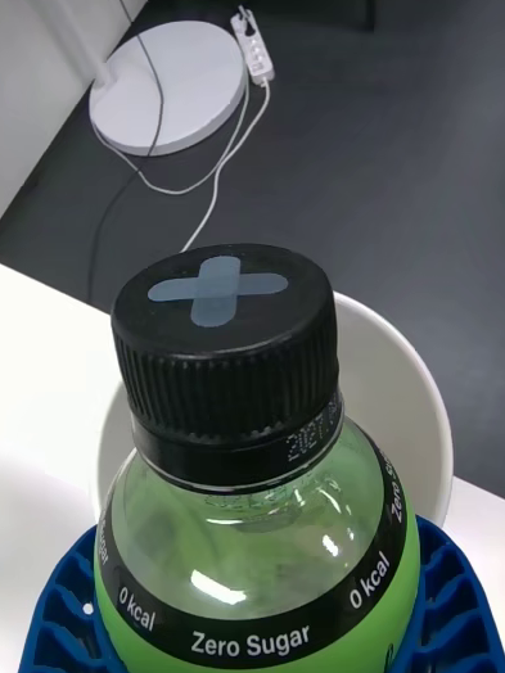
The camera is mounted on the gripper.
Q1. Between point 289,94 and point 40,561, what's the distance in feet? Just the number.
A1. 5.2

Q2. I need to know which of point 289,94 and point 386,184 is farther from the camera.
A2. point 289,94

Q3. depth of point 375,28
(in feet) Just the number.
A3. 5.6

